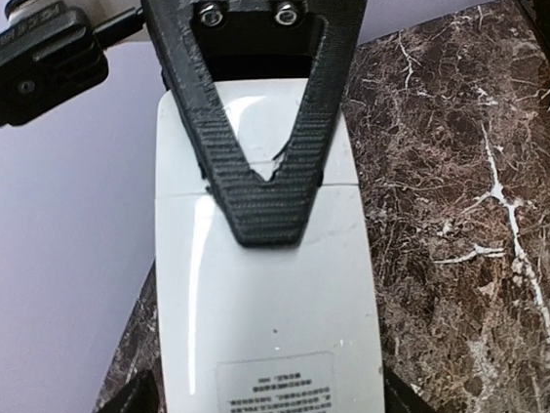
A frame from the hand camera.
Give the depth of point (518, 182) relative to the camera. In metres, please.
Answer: 0.278 m, roughly.
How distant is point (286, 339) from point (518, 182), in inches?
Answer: Just about 12.8 in.
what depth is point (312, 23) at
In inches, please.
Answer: About 3.3 in from the camera.
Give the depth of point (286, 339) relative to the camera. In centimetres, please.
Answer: I'd say 7.2 cm.
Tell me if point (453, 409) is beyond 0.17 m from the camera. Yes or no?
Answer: yes
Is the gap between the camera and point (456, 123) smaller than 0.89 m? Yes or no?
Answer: yes
